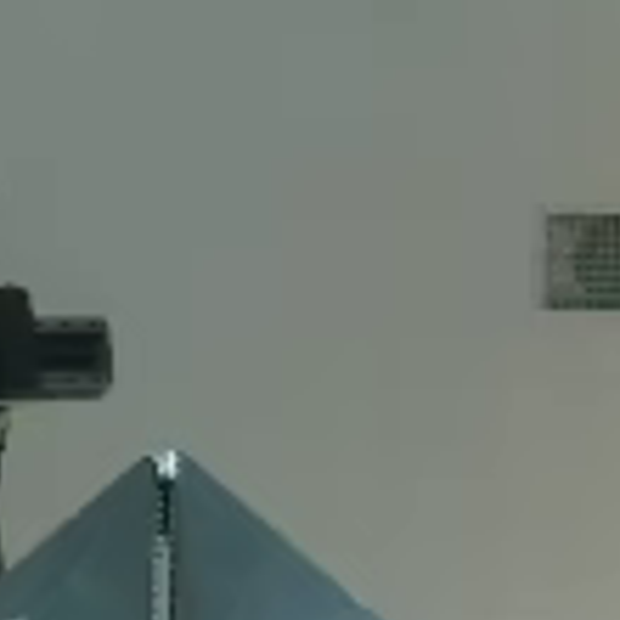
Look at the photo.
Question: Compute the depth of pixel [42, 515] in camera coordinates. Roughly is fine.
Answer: 40 cm

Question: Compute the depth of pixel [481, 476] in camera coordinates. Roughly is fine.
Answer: 42 cm

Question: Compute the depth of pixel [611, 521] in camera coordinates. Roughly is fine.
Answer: 44 cm

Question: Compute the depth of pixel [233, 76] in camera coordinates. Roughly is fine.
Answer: 40 cm

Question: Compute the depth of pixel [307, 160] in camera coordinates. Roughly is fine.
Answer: 41 cm

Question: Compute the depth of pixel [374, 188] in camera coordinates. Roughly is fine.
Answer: 41 cm

